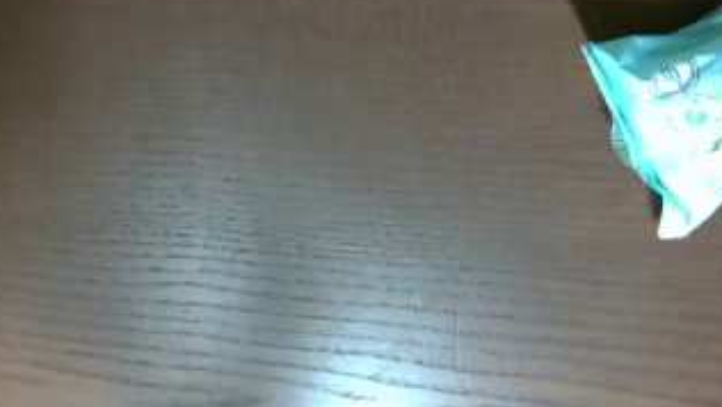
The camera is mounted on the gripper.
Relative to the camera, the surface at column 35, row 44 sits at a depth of 254 mm.
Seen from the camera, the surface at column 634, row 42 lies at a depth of 242 mm.
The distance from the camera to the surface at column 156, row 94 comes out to 262 mm.
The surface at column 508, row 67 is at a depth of 268 mm.
